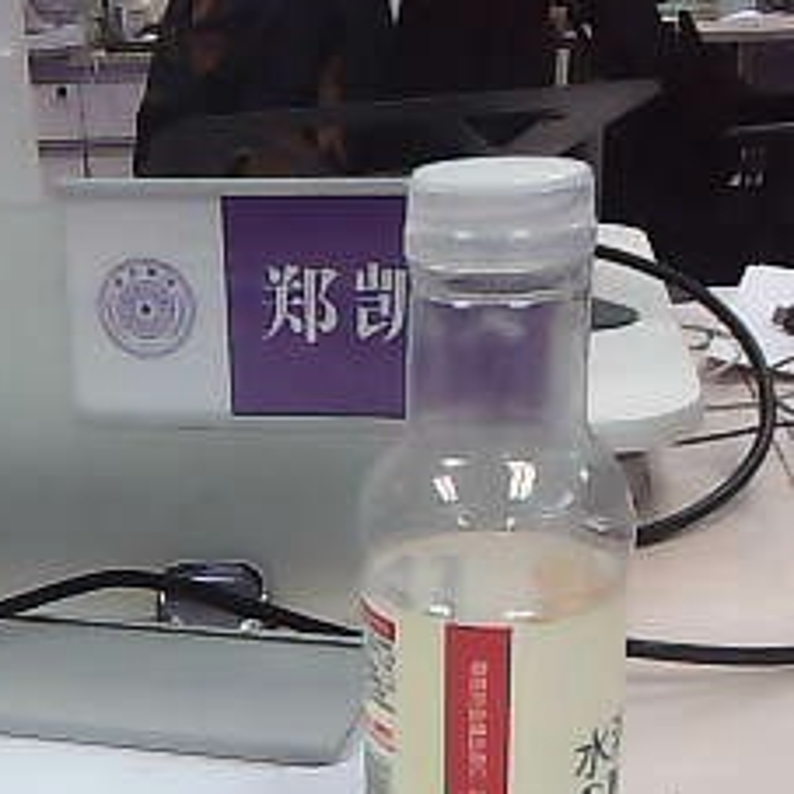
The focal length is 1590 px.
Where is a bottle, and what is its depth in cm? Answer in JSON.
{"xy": [494, 519], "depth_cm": 35.2}
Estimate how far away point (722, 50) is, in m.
3.598
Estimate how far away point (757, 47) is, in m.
3.631
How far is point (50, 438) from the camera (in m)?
0.612
